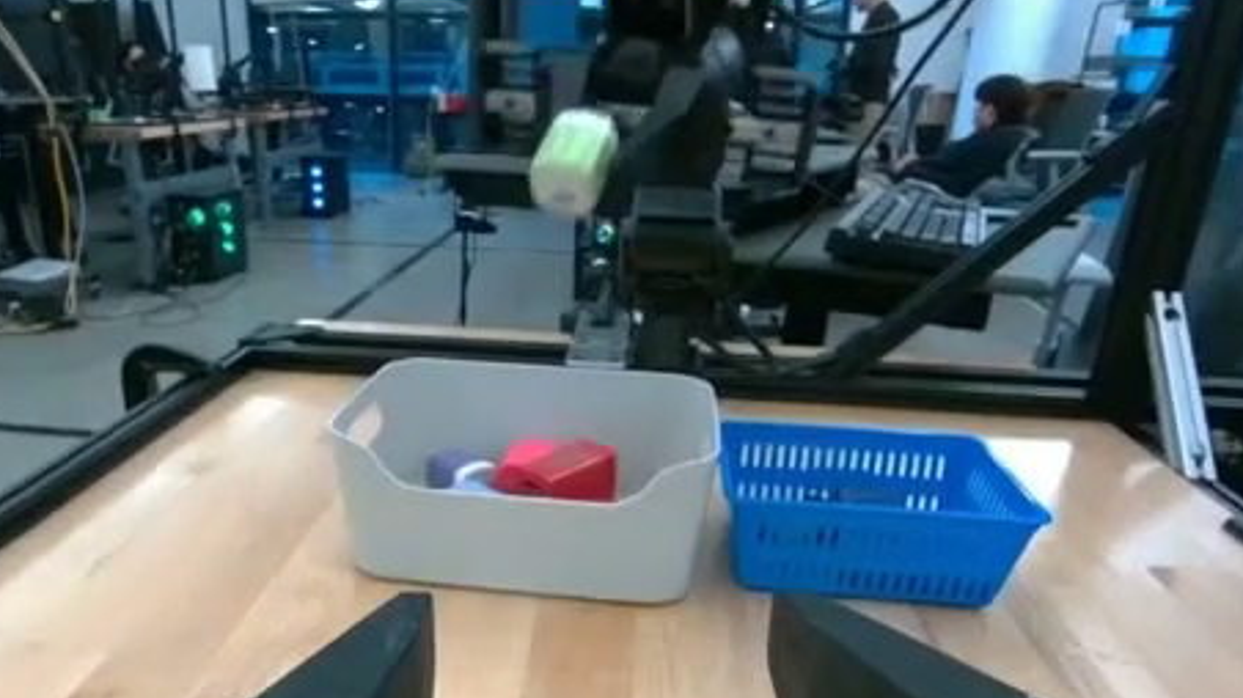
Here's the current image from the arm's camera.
**Question:** What width must the gripper clear to close on the adapter? (in centimeters)
**Answer:** The adapter: about 3.4 centimeters.

**Question:** how long the adapter is? (in centimeters)
**Answer:** 5.2 centimeters, roughly.

